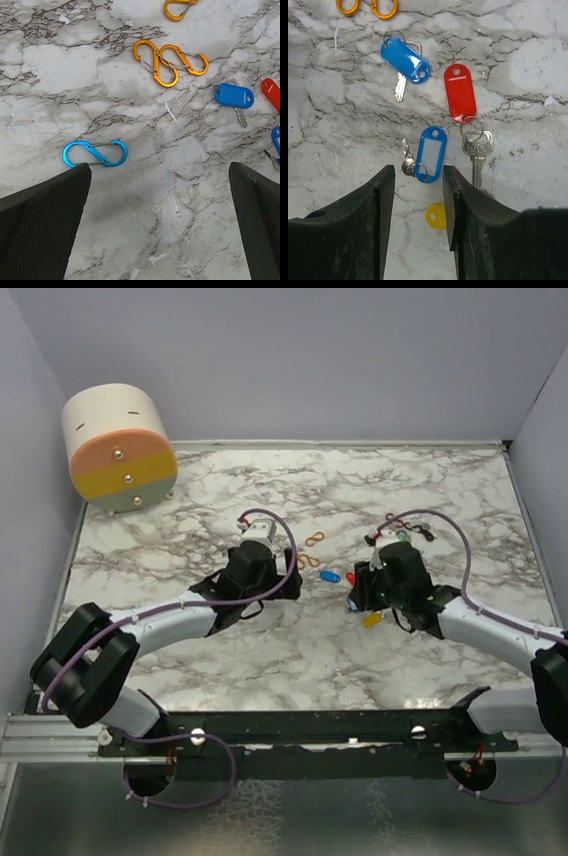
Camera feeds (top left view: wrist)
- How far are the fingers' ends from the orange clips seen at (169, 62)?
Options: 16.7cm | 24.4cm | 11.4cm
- 11.4cm
